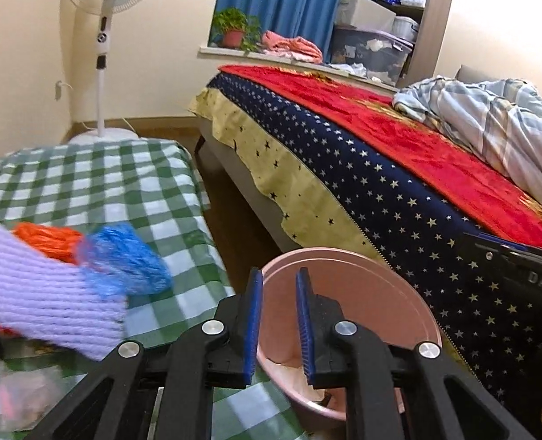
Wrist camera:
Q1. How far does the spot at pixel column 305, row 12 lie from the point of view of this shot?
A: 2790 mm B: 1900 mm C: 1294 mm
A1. B

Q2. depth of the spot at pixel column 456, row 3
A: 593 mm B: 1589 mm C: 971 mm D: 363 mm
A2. B

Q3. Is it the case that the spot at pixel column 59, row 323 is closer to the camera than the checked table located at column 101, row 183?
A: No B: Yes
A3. B

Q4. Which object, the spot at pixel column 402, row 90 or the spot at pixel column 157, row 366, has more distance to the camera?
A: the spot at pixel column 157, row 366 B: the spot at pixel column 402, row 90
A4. B

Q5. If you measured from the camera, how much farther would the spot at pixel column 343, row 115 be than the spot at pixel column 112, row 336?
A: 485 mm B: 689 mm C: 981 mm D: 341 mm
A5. D

